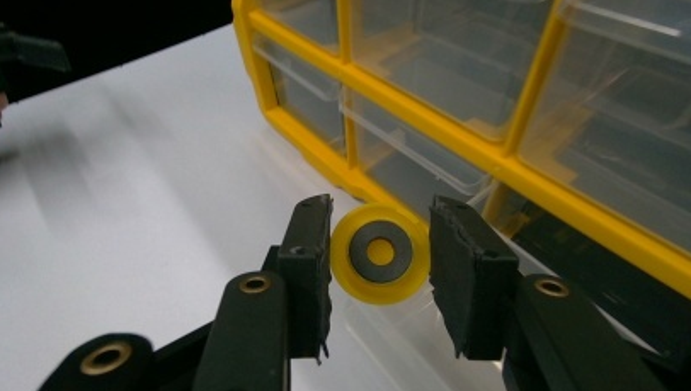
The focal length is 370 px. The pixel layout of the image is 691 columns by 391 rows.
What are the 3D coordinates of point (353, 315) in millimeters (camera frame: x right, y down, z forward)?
(5, 82, 253)

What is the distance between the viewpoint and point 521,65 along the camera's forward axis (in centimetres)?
15.2

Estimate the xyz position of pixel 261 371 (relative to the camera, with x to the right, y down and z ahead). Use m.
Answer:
(-0.011, 0.023, 0.048)

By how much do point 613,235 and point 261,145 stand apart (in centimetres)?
30.7

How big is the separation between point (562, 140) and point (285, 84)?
0.810ft

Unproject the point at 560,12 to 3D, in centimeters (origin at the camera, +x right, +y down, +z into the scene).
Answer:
(7.5, -6.4, 12.9)

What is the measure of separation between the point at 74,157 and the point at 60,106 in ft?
0.39

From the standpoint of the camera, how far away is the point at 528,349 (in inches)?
2.52

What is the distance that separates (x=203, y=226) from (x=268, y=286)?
0.879ft

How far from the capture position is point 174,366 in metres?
0.06

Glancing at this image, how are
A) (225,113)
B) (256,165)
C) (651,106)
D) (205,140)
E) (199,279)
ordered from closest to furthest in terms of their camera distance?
(651,106) < (199,279) < (256,165) < (205,140) < (225,113)

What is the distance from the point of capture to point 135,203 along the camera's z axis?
0.34 metres

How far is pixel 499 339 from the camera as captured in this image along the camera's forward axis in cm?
7.4

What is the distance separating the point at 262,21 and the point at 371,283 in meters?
0.27

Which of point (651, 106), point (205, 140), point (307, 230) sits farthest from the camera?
point (205, 140)

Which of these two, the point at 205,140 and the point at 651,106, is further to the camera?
the point at 205,140

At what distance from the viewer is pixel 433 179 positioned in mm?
239

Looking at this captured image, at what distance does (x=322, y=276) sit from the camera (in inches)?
2.98

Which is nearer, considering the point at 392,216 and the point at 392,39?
the point at 392,216

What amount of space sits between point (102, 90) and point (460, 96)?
47.3 cm

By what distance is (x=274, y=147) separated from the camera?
375 mm

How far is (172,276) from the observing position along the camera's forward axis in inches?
11.11

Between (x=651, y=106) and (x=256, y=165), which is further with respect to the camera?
(x=256, y=165)
